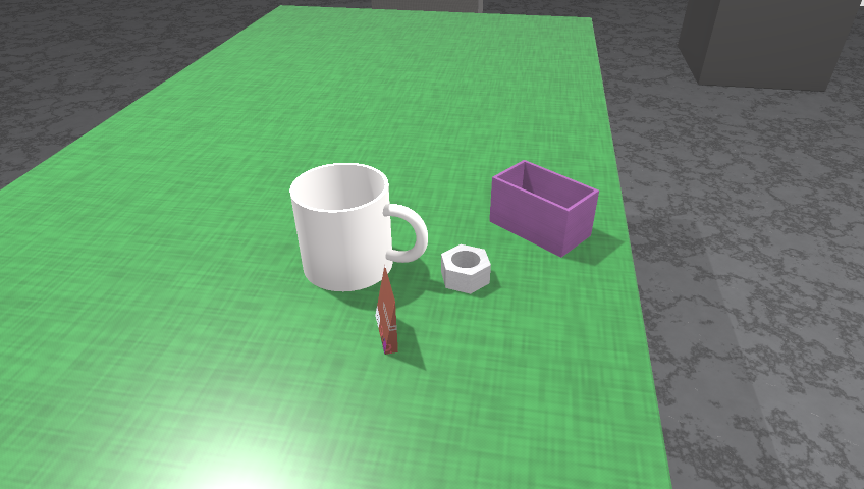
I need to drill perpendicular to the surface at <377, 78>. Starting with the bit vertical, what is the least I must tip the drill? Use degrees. 0°.
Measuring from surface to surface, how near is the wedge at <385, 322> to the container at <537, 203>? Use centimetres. 16.0 cm.
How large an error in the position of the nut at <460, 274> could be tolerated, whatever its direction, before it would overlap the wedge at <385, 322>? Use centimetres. 5.7 cm.
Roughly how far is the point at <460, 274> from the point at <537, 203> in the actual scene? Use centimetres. 10.3 cm.
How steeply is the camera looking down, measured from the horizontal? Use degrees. 36°.
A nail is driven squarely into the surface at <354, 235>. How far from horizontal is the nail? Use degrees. 0°.
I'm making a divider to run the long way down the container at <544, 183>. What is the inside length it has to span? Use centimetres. 8.0 cm.
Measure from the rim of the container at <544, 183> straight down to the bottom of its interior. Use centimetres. 4.7 cm.
